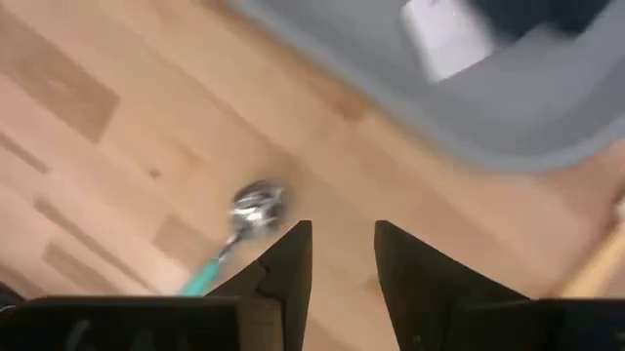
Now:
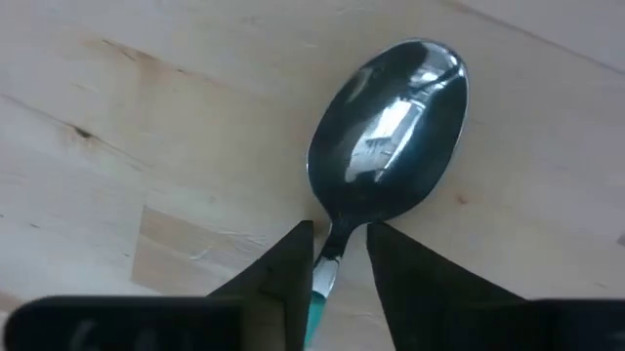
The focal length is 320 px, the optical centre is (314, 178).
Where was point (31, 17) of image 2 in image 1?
[154, 129]
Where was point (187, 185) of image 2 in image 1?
[193, 209]
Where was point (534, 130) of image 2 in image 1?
[334, 229]
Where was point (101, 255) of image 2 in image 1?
[142, 227]
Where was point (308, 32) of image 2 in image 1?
[256, 169]
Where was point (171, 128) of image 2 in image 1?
[193, 185]
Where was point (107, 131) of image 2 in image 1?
[167, 177]
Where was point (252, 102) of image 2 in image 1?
[229, 186]
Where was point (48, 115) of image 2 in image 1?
[144, 164]
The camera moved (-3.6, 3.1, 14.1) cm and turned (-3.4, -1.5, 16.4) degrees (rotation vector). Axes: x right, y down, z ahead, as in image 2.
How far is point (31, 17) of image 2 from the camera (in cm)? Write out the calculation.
Match in image 1: (154, 129)
Lens distortion: small
With the camera's turn undone = (154, 129) rotated by (3.4, 1.5, -16.4) degrees = (153, 156)
Shift in y = 156 − 17 = 139 px
Pixels from centre = 156 − 178 = -22 px
Depth = (focal length × move down − pixels from centre × move ahead) / shift = (320 × 3.1 − (-22) × 14.1) / 139 = (992 − (-310.2)) / 139 = 1302.2 / 139 = 9.4 cm
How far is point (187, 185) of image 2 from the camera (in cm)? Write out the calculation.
Match in image 1: (193, 209)
Lens distortion: small
With the camera's turn undone = (193, 209) rotated by (3.4, 1.5, -16.4) degrees = (214, 221)
Shift in y = 221 − 185 = 36 px
Pixels from centre = 221 − 178 = 43 px
Depth = (focal length × move down − pixels from centre × move ahead) / shift = (320 × 3.1 − 43 × 14.1) / 36 = (992 − 606.3) / 36 = 385.7 / 36 = 10.7 cm
